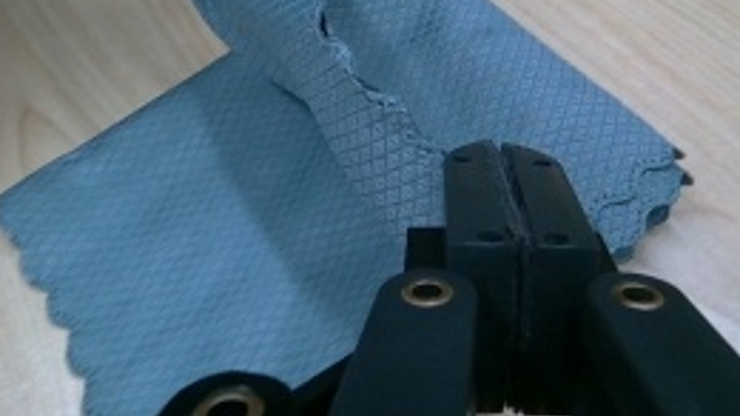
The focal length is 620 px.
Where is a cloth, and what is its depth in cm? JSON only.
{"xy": [206, 232], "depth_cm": 16.0}
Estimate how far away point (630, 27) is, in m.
0.194
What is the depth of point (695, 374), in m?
0.058
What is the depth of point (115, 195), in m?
0.166
